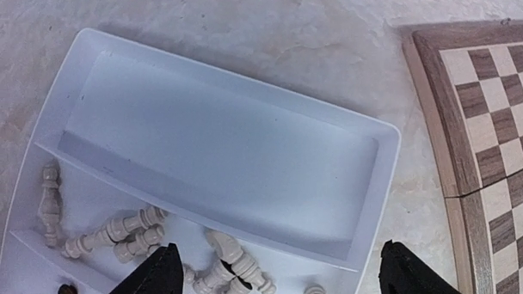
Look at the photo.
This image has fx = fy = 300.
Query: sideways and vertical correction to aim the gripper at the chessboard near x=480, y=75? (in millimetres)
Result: right by 183 millimeters, up by 16 millimeters
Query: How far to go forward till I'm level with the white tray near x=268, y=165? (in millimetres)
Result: 122 millimeters
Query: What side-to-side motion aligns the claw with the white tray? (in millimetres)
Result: left by 6 millimeters
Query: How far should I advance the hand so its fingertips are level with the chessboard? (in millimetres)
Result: 158 millimeters
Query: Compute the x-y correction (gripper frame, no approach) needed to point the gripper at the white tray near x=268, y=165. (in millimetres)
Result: left by 6 millimeters, down by 47 millimeters
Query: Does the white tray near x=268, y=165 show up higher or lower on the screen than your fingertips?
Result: higher
